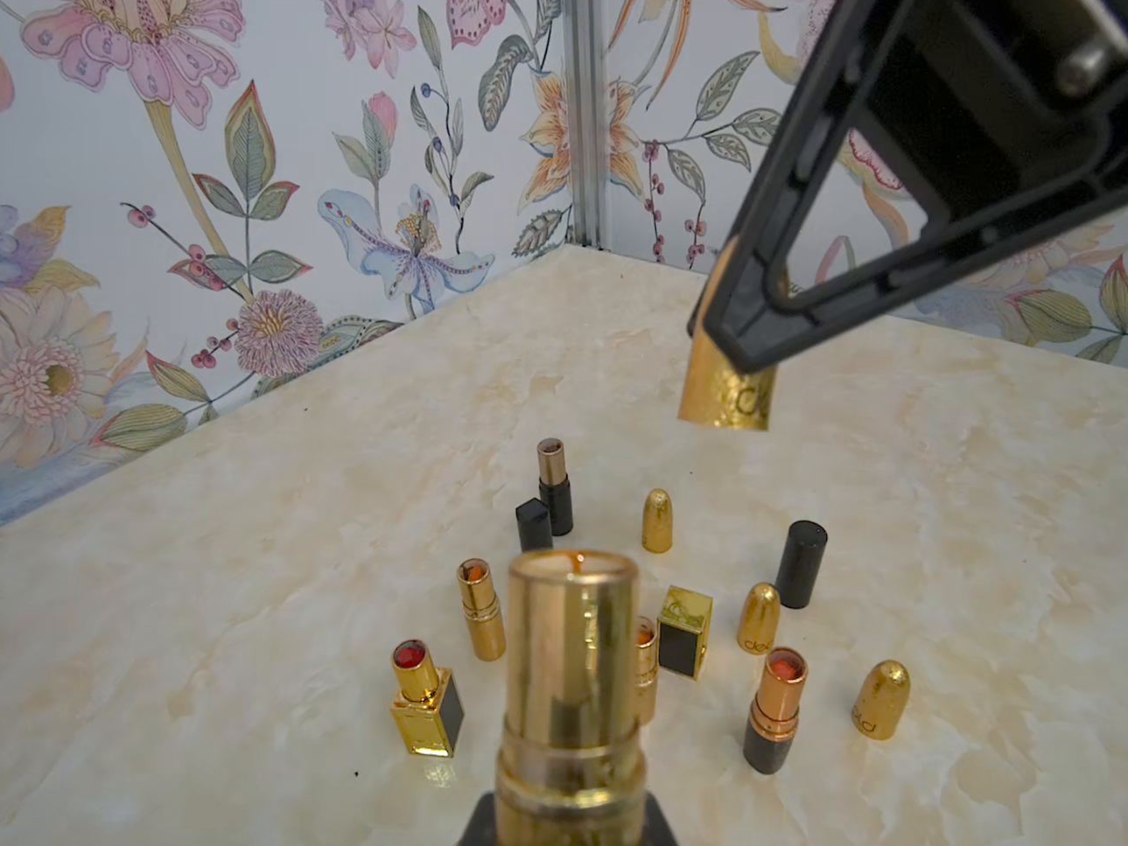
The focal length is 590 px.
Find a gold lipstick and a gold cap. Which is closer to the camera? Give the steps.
Gold lipstick: at (569, 761), depth ≈ 7.2 cm
Gold cap: at (656, 510), depth ≈ 36.4 cm
Comparison: 7.2 < 36.4
Answer: gold lipstick
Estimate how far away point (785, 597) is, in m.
0.337
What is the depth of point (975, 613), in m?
0.332
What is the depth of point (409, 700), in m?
0.268
